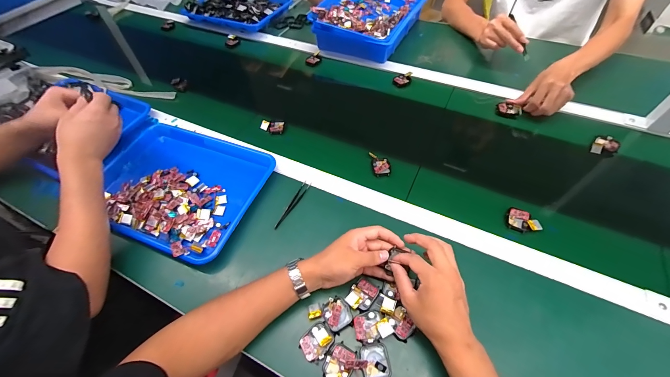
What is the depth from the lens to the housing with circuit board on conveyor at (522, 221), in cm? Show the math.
Edges: (506, 216), (542, 228)
Real span across the line of sight ≈ 6.9 cm
Apparent span = √((542 − 506)² + (228 − 216)²) = 38 px
Focal length ≈ 290 px
Depth = focal length × real span / apparent span = 290 × 6.9 / 38 = 52.7 cm
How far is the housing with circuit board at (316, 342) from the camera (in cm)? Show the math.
Edges: (330, 330), (304, 357)
Real span across the line of sight ≈ 5.3 cm
Apparent span = √((330 − 304)² + (357 − 330)²) = 37 px
Depth = focal length × real span / apparent span = 290 × 5.3 / 37 = 41.5 cm
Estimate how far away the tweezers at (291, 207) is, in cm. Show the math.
Edges: (307, 183), (274, 229)
Real span across the line of sight ≈ 10.8 cm
Apparent span = √((307 − 274)² + (229 − 183)²) = 57 px
Depth = focal length × real span / apparent span = 290 × 10.8 / 57 = 54.9 cm
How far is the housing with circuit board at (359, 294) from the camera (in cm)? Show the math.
Edges: (369, 281), (352, 309)
Real span across the line of sight ≈ 5.0 cm
Apparent span = √((369 − 352)² + (309 − 281)²) = 33 px
Depth = focal length × real span / apparent span = 290 × 5.0 / 33 = 43.9 cm
